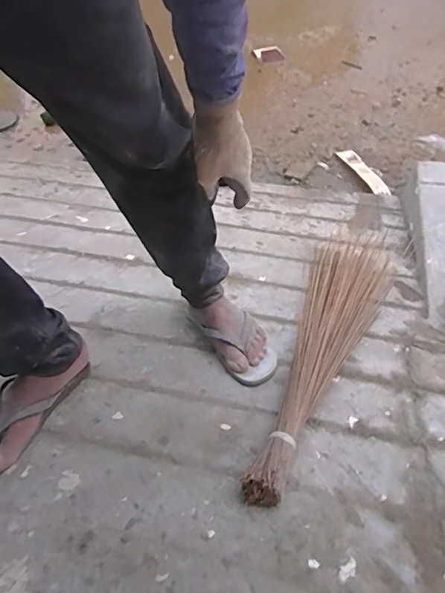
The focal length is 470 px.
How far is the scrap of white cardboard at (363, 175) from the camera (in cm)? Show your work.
Edges: (343, 151), (387, 196)
True size ≈ 21.3 cm
Size in pixels = √((387 − 343)² + (196 − 151)²) = 63 px
Distance = focal length × true size ÷ size in pixels = 470 × 21.3 ÷ 63 = 158.9 cm
